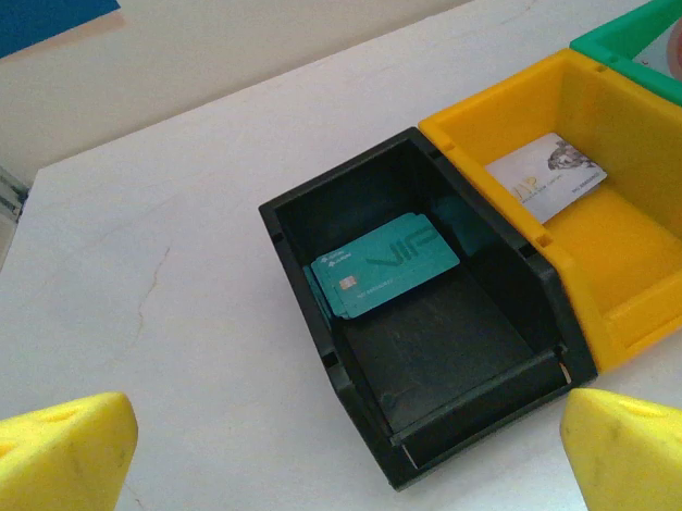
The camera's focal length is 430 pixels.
Estimate how far from the lens point [38, 53] is.
A. 46.3 centimetres
B. 100.0 centimetres

A.

Find the depth of point [391, 86].
A. 45.0 centimetres
B. 23.3 centimetres

A.

10 centimetres — is point [381, 395] closer than that to the camera?
A. Yes
B. No

B.

Which is nearer to the camera, would you say: point [471, 214] or point [665, 423]?
A. point [665, 423]
B. point [471, 214]

A.

Which is further into the scene, point [274, 398] or point [572, 16]?
A. point [572, 16]
B. point [274, 398]

A.

Give me the direct distance from point [381, 395] to point [391, 86].
A. 107.0 centimetres
B. 32.4 centimetres
C. 58.9 centimetres

B.

